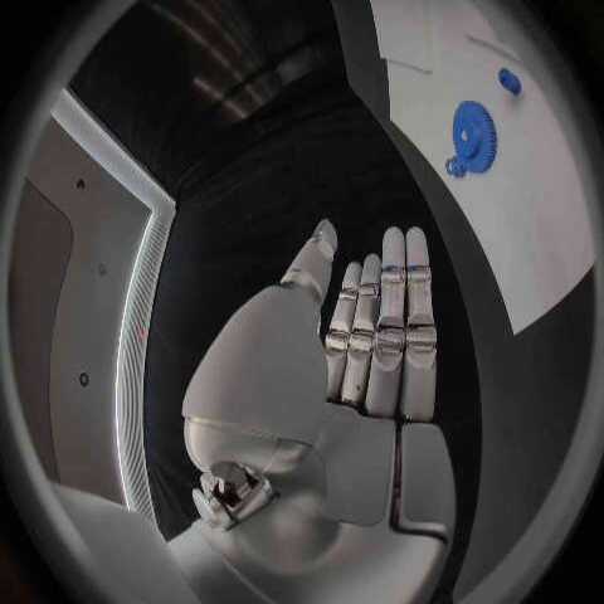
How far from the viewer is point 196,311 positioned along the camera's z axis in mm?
825

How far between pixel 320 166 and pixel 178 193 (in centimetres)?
146.2

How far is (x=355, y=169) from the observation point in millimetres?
699

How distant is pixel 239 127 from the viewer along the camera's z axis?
929 millimetres

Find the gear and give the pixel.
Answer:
(473,130)

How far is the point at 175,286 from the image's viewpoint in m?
0.979

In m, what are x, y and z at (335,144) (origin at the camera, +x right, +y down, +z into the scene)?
(0.179, -0.718, 0.786)

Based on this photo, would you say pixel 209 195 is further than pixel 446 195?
Yes

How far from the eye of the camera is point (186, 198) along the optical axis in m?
1.293

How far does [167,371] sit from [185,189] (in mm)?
1336

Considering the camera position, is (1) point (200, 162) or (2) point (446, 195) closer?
(2) point (446, 195)

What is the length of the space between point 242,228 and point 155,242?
1.031 m

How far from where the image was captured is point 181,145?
92.6 centimetres

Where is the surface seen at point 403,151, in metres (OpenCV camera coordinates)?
(0.191, -0.232, 0.240)

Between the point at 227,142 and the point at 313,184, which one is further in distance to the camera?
the point at 227,142

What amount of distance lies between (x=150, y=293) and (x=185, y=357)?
748 mm

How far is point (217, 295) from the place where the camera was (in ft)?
2.597

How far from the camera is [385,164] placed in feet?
2.133
